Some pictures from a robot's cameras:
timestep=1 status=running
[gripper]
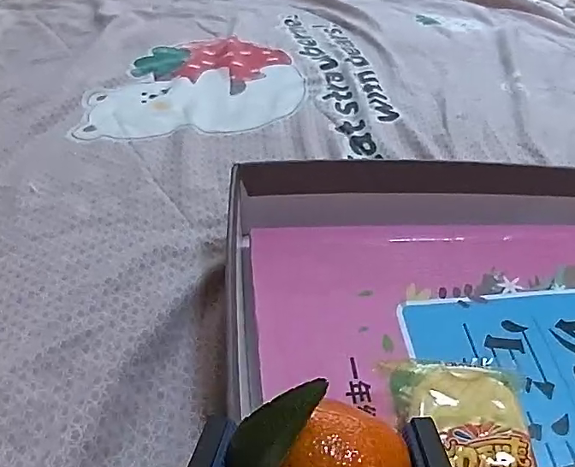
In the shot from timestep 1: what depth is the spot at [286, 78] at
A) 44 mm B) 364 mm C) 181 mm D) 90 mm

B

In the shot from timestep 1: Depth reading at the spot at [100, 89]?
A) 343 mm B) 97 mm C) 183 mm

A

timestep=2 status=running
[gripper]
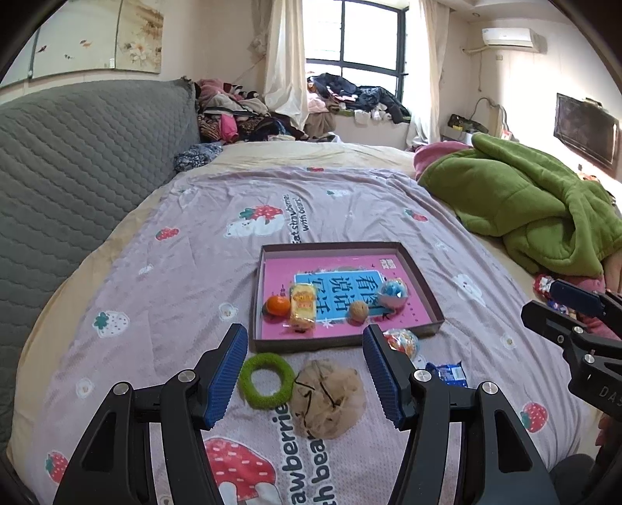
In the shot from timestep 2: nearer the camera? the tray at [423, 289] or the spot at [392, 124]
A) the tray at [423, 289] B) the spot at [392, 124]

A

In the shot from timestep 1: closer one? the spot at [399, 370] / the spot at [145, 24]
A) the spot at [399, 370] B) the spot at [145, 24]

A

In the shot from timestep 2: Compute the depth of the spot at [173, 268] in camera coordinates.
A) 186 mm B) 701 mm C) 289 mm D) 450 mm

D

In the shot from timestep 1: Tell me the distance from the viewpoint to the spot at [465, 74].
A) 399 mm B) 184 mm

A

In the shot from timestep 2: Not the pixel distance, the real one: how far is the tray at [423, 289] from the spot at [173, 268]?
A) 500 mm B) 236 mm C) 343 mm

A

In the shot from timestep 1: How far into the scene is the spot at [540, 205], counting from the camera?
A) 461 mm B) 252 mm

B

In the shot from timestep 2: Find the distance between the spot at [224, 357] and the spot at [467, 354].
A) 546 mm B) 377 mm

B

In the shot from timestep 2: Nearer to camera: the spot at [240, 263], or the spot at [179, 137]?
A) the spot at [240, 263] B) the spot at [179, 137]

A

